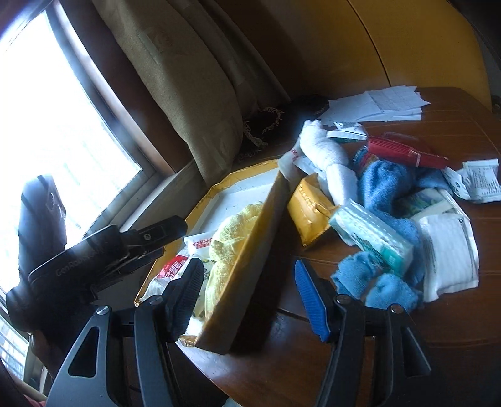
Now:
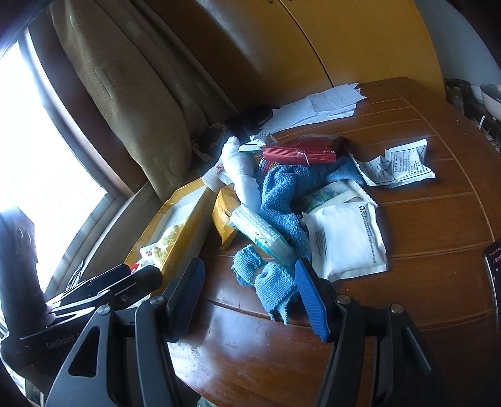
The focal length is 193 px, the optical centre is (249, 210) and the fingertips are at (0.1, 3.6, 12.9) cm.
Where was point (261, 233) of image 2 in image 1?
[391, 240]
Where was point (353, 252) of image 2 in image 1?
[458, 266]
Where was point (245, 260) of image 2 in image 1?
[359, 270]
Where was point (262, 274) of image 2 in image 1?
[377, 288]
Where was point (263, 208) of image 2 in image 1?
[372, 207]
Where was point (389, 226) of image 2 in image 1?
[478, 241]
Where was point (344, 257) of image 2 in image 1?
[452, 271]
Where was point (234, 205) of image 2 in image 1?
[323, 199]
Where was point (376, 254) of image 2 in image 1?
[474, 269]
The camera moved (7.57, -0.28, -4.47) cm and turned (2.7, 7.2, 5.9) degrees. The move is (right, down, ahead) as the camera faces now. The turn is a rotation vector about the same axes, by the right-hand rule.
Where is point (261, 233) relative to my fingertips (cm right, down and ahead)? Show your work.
Match in image 1: (391, 240)
Lens distortion: too large to triangulate
Depth: about 16.1 cm
Right of the camera = (x - centre x) * depth / focal length = (261 - 249) * 16.1 / 193 = 1.0 cm
Down from the camera = (y - centre y) * depth / focal length = (233 - 210) * 16.1 / 193 = 1.9 cm
Offset = (right, down, depth) - fingertips = (1.0, 1.9, 16.1) - (0.1, 3.6, 12.9) = (0.9, -1.7, 3.2) cm
Between the fingers? no
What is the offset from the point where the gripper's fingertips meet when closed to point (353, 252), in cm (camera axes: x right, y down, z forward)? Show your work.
Match in image 1: (458, 266)
Lens distortion: too large to triangulate
Depth: about 14.2 cm
Right of the camera: about 8.7 cm
Down from the camera: about 3.5 cm
Offset = (right, down, depth) - fingertips = (8.7, 3.5, 14.2) - (0.1, 3.6, 12.9) = (8.6, -0.1, 1.3) cm
Between the fingers? no
